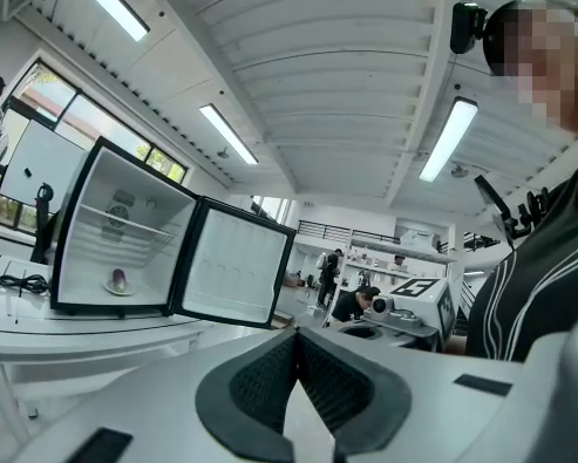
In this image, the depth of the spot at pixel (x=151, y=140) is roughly 2.74 m.
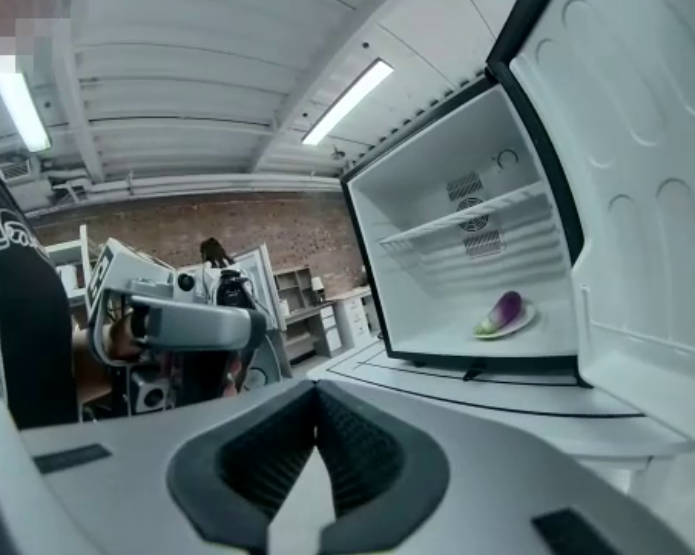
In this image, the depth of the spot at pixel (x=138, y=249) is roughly 2.05 m.
